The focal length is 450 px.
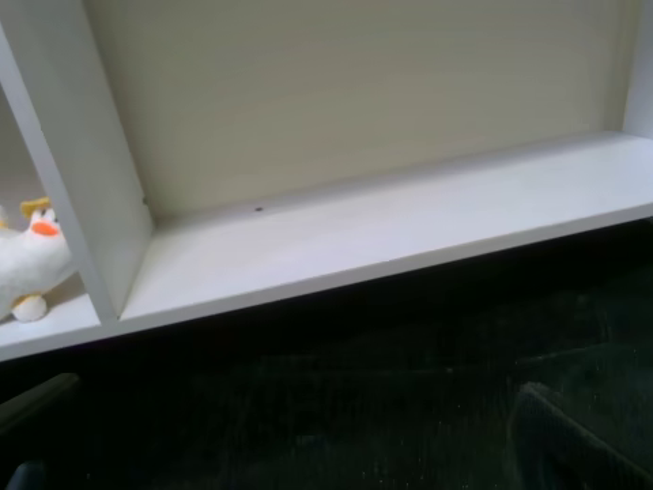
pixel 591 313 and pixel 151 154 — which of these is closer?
pixel 591 313

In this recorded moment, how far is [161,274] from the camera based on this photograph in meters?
0.357

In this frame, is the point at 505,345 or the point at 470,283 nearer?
the point at 505,345

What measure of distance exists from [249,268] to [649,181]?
336 mm

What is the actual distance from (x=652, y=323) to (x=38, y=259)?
45.9 cm

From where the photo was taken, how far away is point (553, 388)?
1.013 feet

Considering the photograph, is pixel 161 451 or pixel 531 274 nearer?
pixel 161 451

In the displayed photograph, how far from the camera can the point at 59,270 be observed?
314 millimetres

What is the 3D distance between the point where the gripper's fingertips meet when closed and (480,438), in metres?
0.228

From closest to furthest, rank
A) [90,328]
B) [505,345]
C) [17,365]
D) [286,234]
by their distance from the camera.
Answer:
[90,328]
[505,345]
[286,234]
[17,365]

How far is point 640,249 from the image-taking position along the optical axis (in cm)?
44.3

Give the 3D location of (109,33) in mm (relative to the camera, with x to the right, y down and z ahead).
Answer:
(-194, -190, 387)

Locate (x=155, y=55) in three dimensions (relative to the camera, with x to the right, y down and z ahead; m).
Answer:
(-0.158, -0.175, 0.402)

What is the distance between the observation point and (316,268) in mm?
324

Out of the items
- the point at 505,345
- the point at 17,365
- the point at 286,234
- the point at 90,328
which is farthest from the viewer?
the point at 17,365

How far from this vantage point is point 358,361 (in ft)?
1.176

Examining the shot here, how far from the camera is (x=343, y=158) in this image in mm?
482

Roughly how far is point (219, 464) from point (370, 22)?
401mm

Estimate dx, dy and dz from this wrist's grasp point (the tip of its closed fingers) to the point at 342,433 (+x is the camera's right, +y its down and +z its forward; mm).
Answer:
(16, 95, 199)

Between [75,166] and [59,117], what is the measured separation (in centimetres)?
3.1

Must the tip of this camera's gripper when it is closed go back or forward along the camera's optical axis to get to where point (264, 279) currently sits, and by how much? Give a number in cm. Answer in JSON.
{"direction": "forward", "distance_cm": 22.1}

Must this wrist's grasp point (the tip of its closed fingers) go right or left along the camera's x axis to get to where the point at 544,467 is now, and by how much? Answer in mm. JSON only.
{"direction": "right", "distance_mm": 47}

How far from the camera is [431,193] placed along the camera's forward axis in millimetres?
426

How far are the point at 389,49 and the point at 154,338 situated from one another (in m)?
0.367

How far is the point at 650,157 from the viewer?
0.434 m

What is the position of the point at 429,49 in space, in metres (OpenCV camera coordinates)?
(0.102, -0.195, 0.452)

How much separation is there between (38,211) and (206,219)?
0.161 meters
